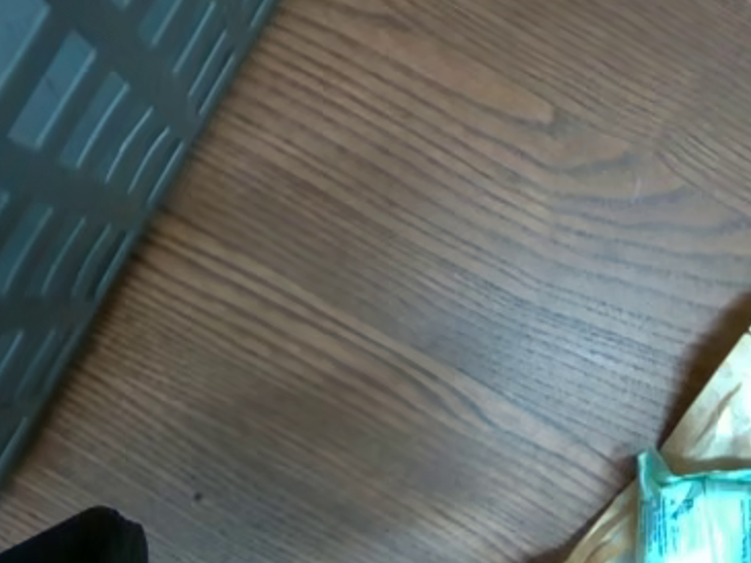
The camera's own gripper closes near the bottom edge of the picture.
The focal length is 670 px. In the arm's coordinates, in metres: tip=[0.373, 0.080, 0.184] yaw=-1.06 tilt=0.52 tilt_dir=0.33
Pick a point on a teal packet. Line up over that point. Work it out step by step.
Teal packet: pixel (717, 516)
Going straight down, the gripper lands at: (410, 413)
Gap right in the image: about 0.114 m
Gap up in the image: about -0.035 m
Image right, in the arm's axes = (cos(yaw), sin(yaw)) = (cos(-1.06), sin(-1.06)) = (0.489, -0.872)
Image up, in the arm's axes = (-sin(yaw), cos(yaw)) = (0.872, 0.489)
Move = gap right * image right + gap up * image up = 0.114 * (0.489, -0.872) + (-0.035) * (0.872, 0.489) = (0.025, -0.117) m
Goal = tip + move = (0.373, 0.080) + (0.025, -0.117) = (0.398, -0.037) m
Length of the move = sqrt(0.025^2 + (-0.117)^2) = 0.120 m
Lined up before the move (within 0.02 m)? 0.120 >= 0.02, so no
